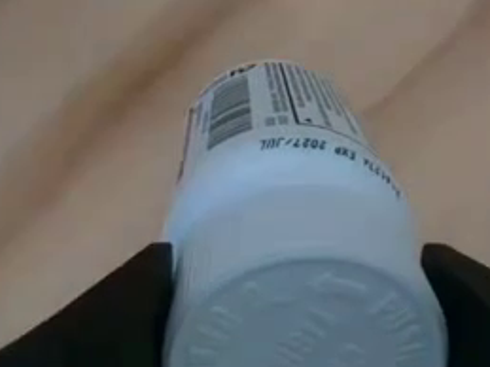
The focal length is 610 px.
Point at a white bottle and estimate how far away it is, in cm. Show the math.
Position in the image: (292, 282)
Edge pixels: (171, 266), (420, 266)
Size in pixels = 420 - 171 = 249 px
Real size: about 3.8 cm
Distance from the camera = focal length * real size / size in pixels = 610 * 3.8 / 249 = 9.3 cm
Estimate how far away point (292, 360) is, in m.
0.090
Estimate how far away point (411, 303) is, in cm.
8.6
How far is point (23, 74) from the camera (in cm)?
23.7
